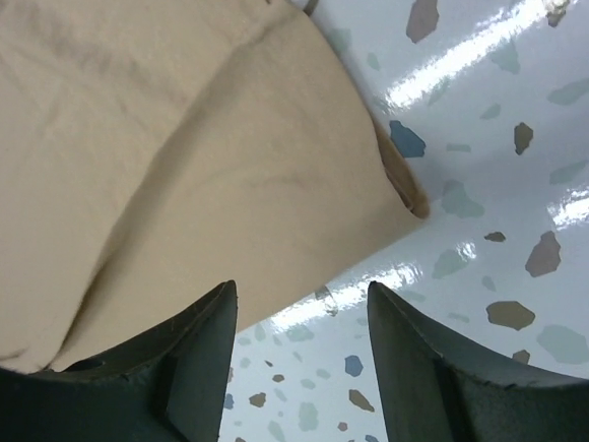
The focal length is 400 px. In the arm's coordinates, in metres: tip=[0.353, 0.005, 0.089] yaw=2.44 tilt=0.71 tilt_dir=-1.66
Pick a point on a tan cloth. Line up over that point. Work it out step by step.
Tan cloth: at (176, 145)
Where the gripper would land: (365, 238)
Error right in the picture ≈ -0.122 m
Error up in the picture ≈ 0.045 m
Picture right, in the arm's axes = (cos(yaw), sin(yaw)) = (cos(2.44), sin(2.44)) = (-0.764, 0.645)
Picture up, in the arm's axes = (-sin(yaw), cos(yaw)) = (-0.645, -0.764)
Move = error right × picture right + error up × picture up = -0.122 × (-0.764, 0.645) + 0.045 × (-0.645, -0.764) = (0.064, -0.113) m
Goal = tip + move = (0.353, 0.005) + (0.064, -0.113) = (0.417, -0.108) m
Distance to move = √(0.064² + (-0.113)²) = 0.130 m
Lined up to begin with (within 0.02 m)? 0.130 ≥ 0.02, so no
